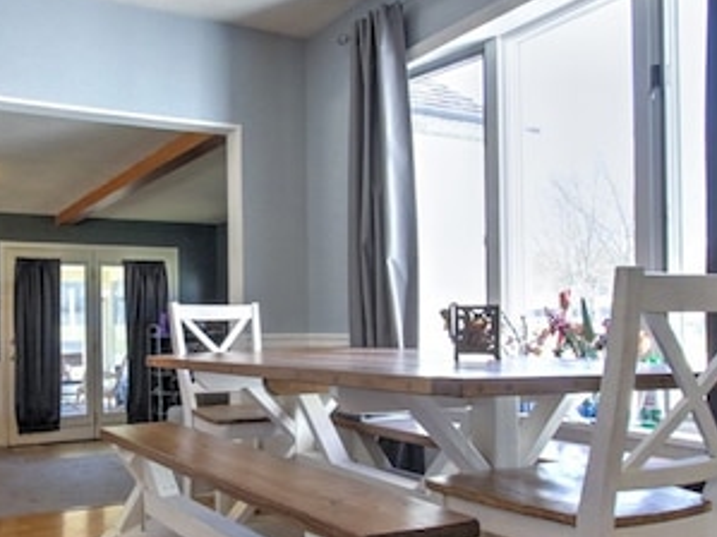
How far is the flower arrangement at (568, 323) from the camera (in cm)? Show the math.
Edge pixels: (520, 318), (607, 318)
Actual span ≈ 29.8 cm
Span in pixels = 607 − 520 = 87 px
Focal length ≈ 740 px
Depth = focal length × actual span / span in pixels = 740 × 29.8 / 87 = 253.5 cm
